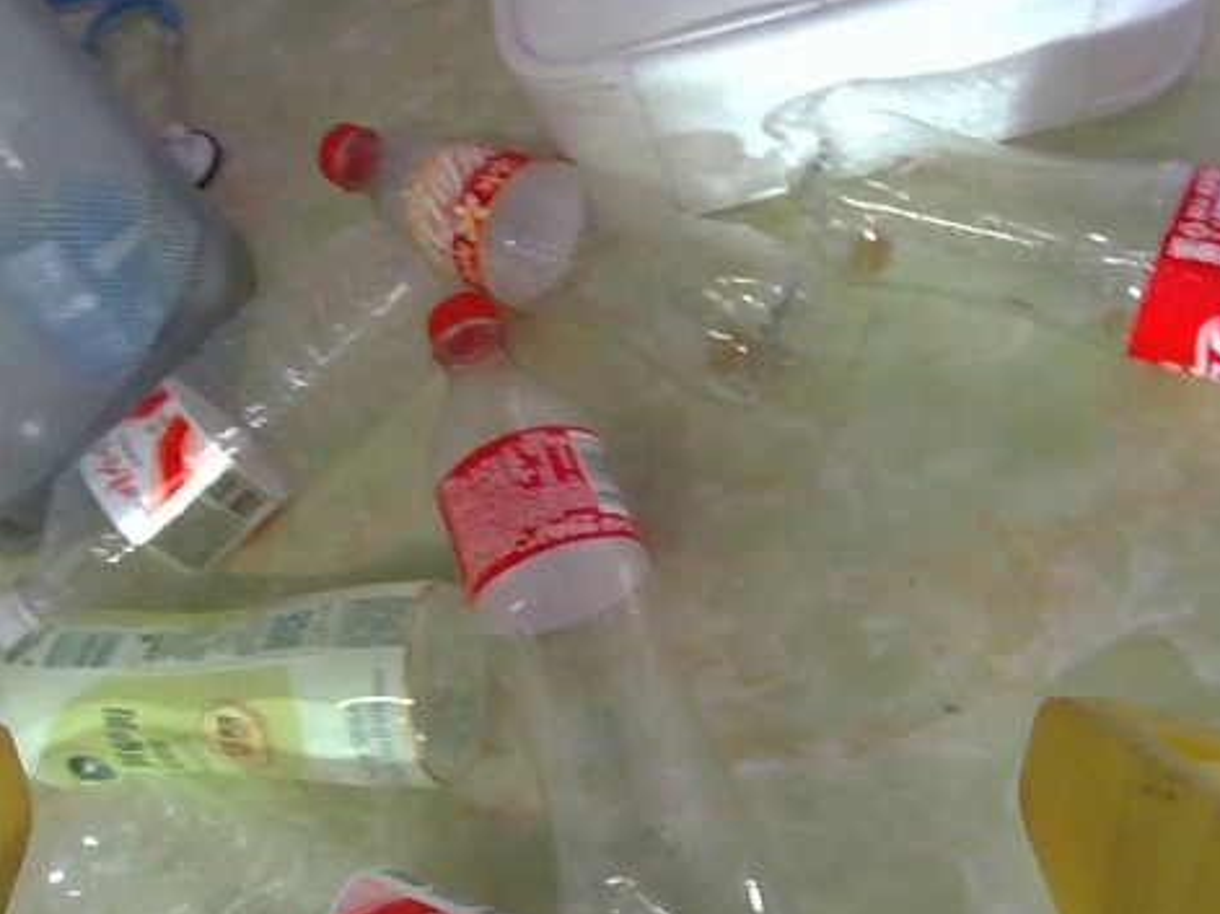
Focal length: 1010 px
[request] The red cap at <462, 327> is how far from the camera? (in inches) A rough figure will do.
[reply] Approximately 15 inches.
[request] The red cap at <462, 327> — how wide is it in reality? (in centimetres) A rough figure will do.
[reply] Approximately 3 centimetres.
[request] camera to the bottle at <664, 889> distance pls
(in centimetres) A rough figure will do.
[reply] Approximately 28 centimetres.
